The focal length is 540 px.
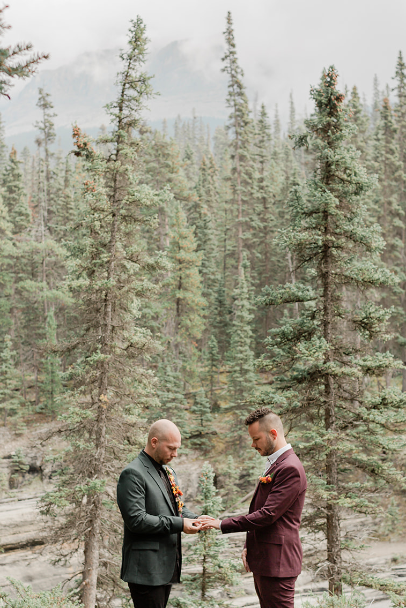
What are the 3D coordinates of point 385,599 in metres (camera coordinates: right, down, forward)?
(6.24, 10.09, 17.91)

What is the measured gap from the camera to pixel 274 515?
378 centimetres

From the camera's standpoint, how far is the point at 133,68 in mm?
13906

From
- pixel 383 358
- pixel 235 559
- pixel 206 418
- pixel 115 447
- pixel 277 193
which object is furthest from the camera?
pixel 277 193

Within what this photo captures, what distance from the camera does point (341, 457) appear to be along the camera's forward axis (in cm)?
1051

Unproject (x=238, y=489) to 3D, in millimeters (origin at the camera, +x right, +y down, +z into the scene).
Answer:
(1758, 9243, 26506)

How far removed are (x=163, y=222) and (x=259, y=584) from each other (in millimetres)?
33060

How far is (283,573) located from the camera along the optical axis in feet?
12.3

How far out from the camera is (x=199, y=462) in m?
28.9

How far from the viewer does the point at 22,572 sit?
2080 centimetres

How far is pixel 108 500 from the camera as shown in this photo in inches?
489

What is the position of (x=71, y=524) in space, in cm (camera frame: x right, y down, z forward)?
(-309, 518, 1253)

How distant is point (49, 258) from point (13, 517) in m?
17.4

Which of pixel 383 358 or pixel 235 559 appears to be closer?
pixel 383 358

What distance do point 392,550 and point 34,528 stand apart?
15.4 meters

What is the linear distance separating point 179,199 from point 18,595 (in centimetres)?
3350

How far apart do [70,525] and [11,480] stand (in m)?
17.6

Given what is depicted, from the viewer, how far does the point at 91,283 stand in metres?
13.3

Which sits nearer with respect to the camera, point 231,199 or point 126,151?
point 126,151

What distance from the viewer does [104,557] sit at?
13368 mm

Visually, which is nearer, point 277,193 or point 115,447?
point 115,447

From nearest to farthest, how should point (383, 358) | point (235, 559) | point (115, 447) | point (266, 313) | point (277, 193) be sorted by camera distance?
1. point (383, 358)
2. point (115, 447)
3. point (235, 559)
4. point (266, 313)
5. point (277, 193)

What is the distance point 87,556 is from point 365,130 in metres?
36.1
